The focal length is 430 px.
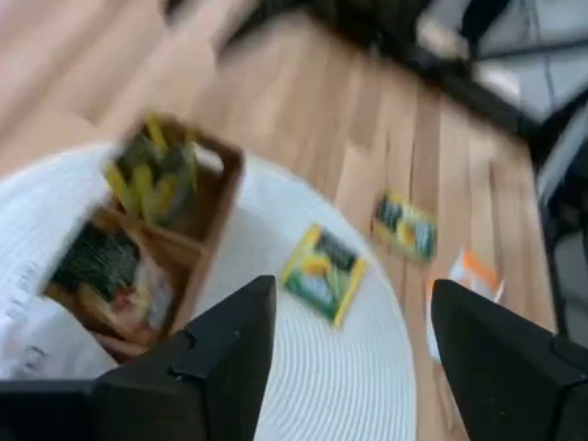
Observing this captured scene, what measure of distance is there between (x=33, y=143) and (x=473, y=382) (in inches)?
14.08

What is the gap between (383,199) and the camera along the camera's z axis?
465 mm

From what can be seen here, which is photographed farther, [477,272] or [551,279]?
[551,279]

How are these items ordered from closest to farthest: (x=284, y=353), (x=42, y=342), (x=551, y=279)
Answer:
1. (x=42, y=342)
2. (x=284, y=353)
3. (x=551, y=279)

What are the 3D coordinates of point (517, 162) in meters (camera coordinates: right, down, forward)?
(0.349, -0.090, 0.635)

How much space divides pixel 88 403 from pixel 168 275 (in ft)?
0.89

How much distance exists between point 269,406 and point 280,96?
12.79 inches

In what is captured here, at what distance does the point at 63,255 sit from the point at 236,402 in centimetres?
21.1

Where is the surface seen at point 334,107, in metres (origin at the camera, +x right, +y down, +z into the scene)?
(0.050, -0.136, 0.511)

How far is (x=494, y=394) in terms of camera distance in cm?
7.5

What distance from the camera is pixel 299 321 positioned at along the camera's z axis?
0.35 m

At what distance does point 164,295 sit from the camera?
0.955ft

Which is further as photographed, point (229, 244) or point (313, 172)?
point (313, 172)

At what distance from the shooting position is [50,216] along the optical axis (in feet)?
1.03

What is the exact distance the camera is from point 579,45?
533 millimetres

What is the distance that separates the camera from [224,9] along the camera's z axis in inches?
20.19

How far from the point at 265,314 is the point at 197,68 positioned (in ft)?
1.35

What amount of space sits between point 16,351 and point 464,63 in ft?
2.02

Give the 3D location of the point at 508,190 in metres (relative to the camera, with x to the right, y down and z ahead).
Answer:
(0.308, -0.043, 0.586)

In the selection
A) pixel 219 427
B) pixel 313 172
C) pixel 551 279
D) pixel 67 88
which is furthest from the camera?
pixel 551 279

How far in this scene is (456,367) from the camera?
0.09m

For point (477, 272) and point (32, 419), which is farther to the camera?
point (477, 272)

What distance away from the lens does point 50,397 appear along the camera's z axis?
0.115 ft
